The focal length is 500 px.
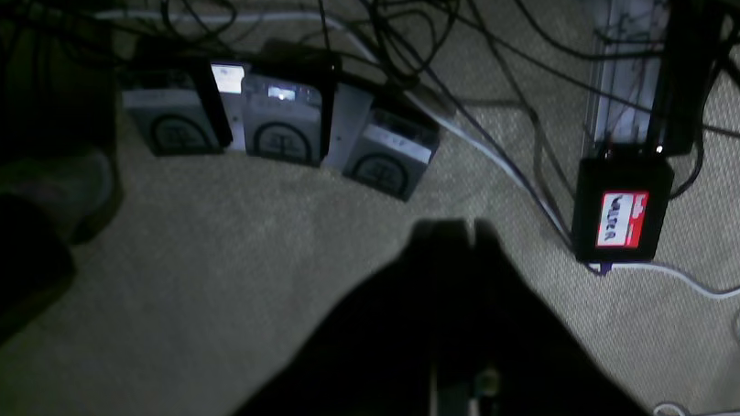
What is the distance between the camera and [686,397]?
826mm

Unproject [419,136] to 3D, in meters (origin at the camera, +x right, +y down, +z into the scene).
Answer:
(0.061, -0.082, 0.593)

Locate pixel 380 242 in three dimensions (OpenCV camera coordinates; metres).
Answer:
(0.017, 0.049, 0.699)

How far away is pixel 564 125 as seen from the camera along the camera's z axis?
58.9 cm

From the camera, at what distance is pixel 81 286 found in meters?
0.827

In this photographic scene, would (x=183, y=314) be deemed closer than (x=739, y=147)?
No

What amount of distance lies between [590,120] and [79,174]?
606 mm

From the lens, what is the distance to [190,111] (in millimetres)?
612

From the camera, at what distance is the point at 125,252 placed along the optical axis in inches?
30.64

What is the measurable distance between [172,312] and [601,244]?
656 millimetres

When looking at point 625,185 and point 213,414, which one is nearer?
point 625,185

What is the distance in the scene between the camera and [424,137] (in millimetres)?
593

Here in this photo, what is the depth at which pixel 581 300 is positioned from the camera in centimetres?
73.8

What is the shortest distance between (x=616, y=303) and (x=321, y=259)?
1.524ft

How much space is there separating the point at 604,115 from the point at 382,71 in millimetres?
253

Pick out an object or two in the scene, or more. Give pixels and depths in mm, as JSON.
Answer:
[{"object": "labelled black box", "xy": [621, 212], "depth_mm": 540}]

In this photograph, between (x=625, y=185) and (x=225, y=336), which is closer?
(x=625, y=185)

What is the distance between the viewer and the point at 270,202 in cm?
69.6
